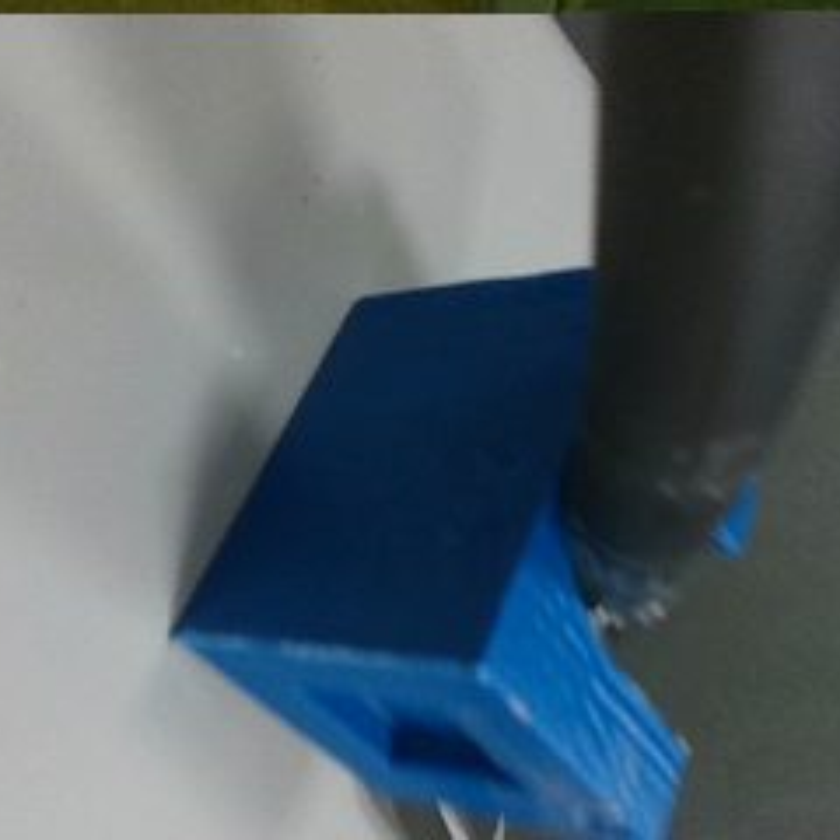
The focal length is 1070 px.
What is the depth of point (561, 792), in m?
0.107
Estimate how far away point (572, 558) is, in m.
0.099
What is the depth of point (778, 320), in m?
0.062
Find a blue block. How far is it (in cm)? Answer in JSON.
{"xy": [386, 589], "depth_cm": 10.0}
